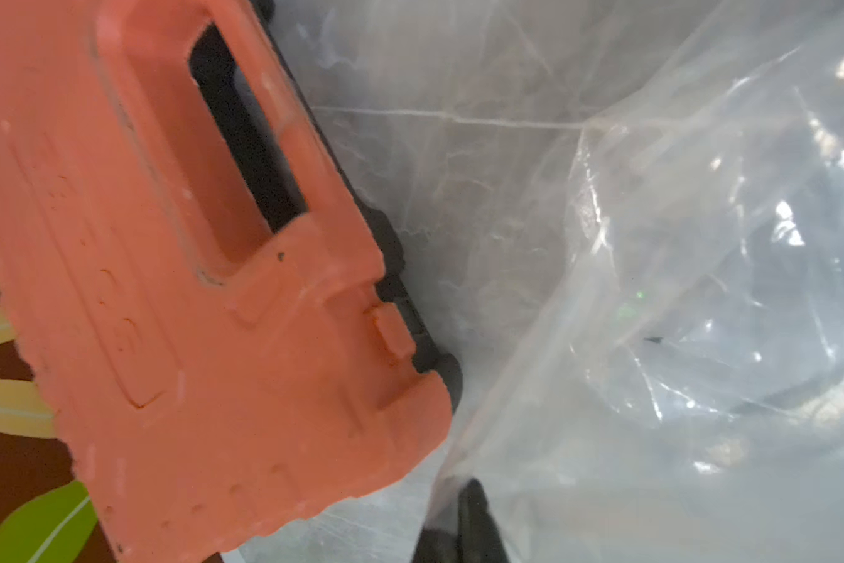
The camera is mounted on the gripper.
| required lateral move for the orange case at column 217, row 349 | left |
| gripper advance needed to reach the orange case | 63 mm |
